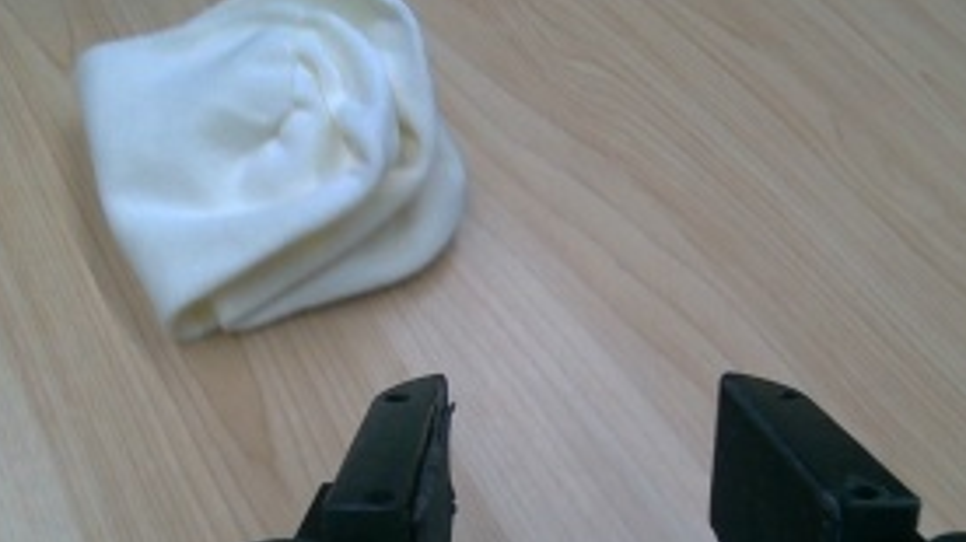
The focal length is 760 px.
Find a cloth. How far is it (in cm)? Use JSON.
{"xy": [281, 173], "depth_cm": 18.3}
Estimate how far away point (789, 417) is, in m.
0.086
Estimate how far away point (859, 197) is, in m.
0.260
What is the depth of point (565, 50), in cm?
27.2
